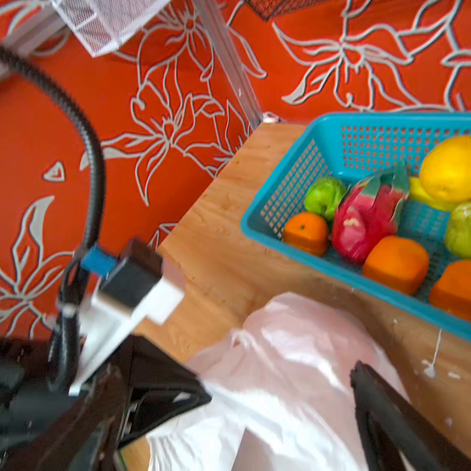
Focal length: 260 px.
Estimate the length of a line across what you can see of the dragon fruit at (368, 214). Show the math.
Real size ≈ 14.4 cm
Endpoints: (334, 247), (407, 179)
Apparent size = √((407 - 334)² + (247 - 179)²) = 100 px
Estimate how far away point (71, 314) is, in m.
0.153
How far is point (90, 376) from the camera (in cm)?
17.5
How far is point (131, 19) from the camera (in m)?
0.450
